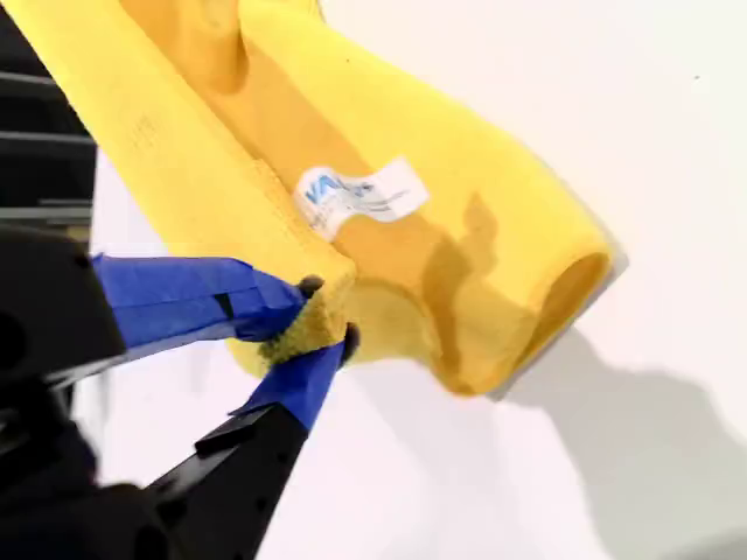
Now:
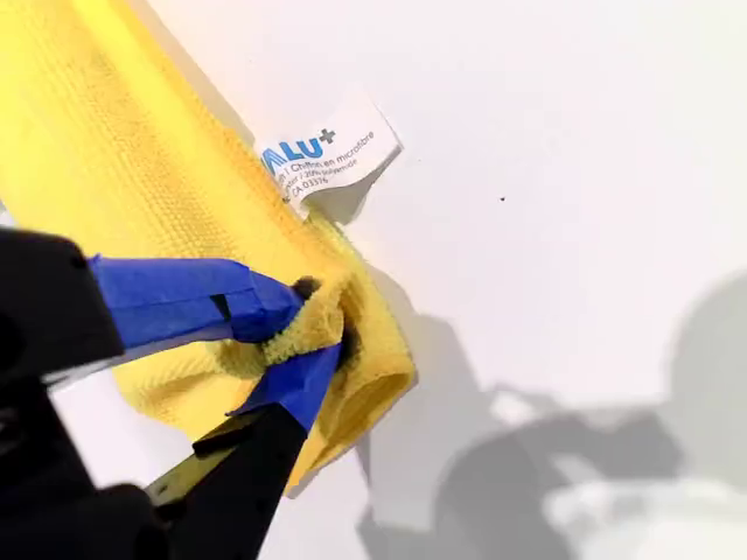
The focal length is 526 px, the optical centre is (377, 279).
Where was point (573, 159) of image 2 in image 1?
out of view
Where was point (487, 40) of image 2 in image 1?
out of view
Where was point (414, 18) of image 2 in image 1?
out of view
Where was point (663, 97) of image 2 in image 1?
out of view
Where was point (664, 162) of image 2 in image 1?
out of view
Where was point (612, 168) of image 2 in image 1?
out of view
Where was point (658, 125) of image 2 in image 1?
out of view
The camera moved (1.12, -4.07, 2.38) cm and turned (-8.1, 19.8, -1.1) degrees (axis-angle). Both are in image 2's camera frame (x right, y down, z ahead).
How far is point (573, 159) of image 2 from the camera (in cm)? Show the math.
Match in image 1: out of view, so can't triangulate
Depth by eye ≈ 12.6 cm
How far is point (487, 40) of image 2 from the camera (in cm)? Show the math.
Match in image 1: out of view, so can't triangulate
Depth by eye ≈ 13.0 cm
